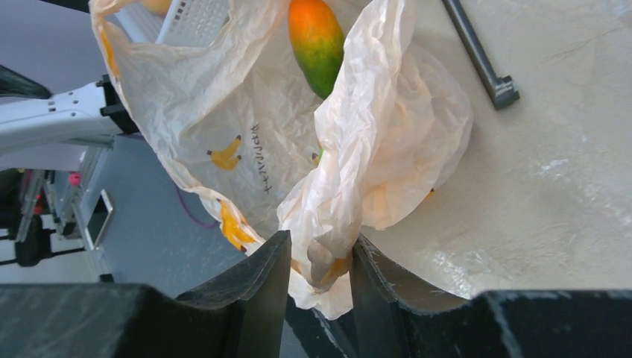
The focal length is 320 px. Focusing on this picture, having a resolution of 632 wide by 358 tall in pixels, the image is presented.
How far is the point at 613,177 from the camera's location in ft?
0.829

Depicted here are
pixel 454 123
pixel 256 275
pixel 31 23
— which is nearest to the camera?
pixel 256 275

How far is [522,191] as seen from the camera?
288mm

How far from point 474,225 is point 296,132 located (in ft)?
0.698

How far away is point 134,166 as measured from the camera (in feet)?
2.336

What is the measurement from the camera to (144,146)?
69.0 cm

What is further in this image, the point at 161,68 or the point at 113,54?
the point at 161,68

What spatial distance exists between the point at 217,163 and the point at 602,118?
1.100 feet

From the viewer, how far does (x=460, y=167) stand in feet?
1.051

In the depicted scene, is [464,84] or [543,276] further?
[464,84]

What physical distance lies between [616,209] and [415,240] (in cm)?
16.7

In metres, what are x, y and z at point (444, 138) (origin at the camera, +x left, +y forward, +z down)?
(-0.086, 0.228, -0.032)

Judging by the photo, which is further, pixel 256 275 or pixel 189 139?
pixel 189 139

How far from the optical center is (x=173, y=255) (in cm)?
60.5

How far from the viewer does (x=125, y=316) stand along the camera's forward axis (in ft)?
0.104

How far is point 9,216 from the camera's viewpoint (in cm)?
132.8

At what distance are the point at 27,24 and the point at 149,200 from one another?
14.75 inches

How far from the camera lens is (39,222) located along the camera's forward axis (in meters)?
1.513

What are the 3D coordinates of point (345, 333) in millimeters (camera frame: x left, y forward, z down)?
(-28, 384, 178)

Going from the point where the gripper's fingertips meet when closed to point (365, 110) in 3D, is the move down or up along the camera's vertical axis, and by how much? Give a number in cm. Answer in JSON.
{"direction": "up", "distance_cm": 5.9}

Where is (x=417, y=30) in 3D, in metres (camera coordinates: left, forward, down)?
(-0.104, 0.350, -0.167)

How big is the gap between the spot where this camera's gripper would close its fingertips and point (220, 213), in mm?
177

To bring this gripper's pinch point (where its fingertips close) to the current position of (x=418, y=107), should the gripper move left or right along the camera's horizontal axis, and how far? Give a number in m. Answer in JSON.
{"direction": "right", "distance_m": 0.062}

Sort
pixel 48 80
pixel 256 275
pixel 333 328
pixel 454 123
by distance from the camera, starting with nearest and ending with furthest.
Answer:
pixel 256 275
pixel 454 123
pixel 333 328
pixel 48 80

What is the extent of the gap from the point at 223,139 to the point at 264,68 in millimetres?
93

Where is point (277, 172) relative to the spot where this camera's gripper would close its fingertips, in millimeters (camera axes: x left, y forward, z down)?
(47, 210, -38)

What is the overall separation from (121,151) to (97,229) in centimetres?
21.2
